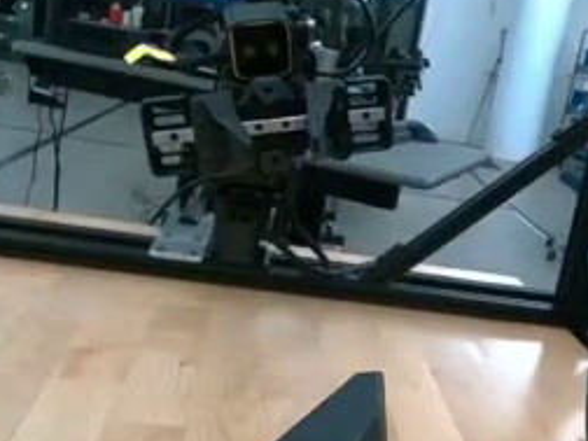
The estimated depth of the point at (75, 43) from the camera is 54 inches.
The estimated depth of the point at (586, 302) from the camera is 29 inches.
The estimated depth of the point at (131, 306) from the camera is 26 inches.
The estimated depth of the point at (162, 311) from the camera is 26 inches.
